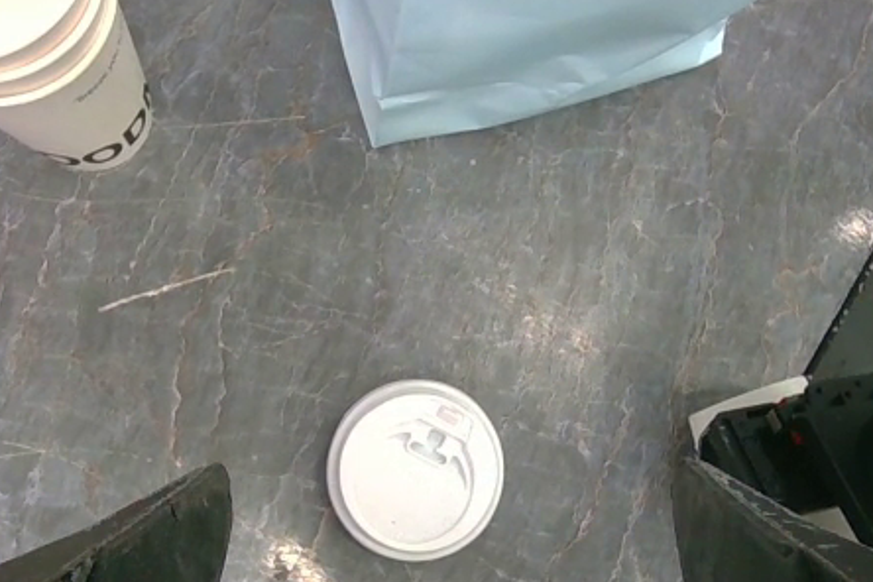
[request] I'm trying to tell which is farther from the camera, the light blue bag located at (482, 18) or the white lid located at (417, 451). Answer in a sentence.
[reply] For the light blue bag located at (482, 18) versus the white lid located at (417, 451), the deeper object is the white lid.
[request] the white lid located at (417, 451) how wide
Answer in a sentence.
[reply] The real-world width of the white lid located at (417, 451) is close to 3.4 inches.
